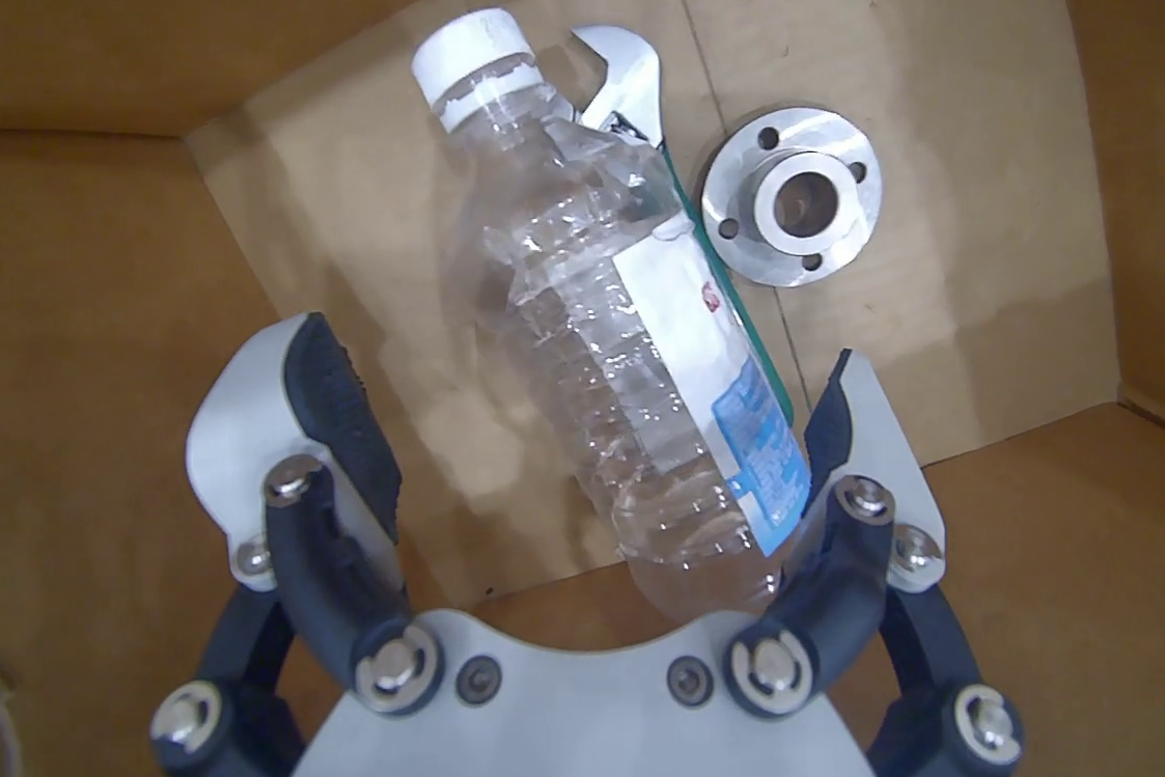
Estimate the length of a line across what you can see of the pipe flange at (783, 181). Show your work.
Real size ≈ 5.6 cm
Edges: (749, 123), (836, 269)
Size in the image = √((836 - 749)² + (269 - 123)²) = 170 px
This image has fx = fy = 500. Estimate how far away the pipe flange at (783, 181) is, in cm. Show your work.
Distance = focal length × real size / size in the image = 500 × 5.6 / 170 = 16.5 cm
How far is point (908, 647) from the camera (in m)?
0.074
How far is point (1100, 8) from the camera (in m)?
0.135
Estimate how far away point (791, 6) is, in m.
0.149
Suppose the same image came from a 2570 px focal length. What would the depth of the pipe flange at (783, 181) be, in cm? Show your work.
Distance = focal length × real size / size in the image = 2570 × 5.6 / 170 = 84.7 cm
